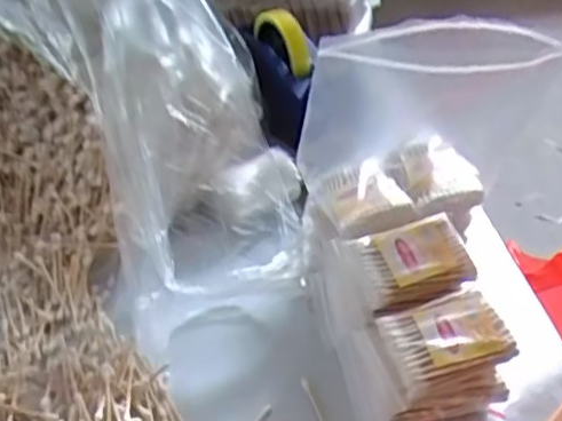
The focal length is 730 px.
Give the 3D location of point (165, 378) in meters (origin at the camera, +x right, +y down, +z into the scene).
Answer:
(-0.080, 0.116, 0.515)

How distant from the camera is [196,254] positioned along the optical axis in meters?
0.59

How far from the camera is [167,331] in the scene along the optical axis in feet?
1.83

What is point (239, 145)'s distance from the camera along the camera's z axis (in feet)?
2.14

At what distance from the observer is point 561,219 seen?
4.754ft

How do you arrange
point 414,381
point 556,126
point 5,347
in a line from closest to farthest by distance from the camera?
point 414,381 → point 5,347 → point 556,126

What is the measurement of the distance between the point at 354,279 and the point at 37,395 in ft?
0.75

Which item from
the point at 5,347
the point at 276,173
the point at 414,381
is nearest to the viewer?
the point at 414,381

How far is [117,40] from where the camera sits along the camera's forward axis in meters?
0.65

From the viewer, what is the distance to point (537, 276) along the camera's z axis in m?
0.78

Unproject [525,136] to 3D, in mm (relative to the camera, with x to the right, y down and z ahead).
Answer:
(496, -150, 1467)

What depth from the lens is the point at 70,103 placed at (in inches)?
28.21

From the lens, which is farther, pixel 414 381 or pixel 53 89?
pixel 53 89

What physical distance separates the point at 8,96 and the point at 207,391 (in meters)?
0.41

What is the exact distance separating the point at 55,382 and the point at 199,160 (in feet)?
0.75

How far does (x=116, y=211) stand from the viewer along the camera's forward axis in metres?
0.60

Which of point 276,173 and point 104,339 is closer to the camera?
point 104,339

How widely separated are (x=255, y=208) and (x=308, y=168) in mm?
118

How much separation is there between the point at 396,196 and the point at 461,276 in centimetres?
9.3

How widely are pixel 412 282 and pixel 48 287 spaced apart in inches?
12.22

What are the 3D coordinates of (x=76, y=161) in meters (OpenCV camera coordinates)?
(-0.186, -0.044, 0.679)

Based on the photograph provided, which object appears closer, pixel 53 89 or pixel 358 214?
pixel 358 214

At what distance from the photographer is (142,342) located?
1.791 feet
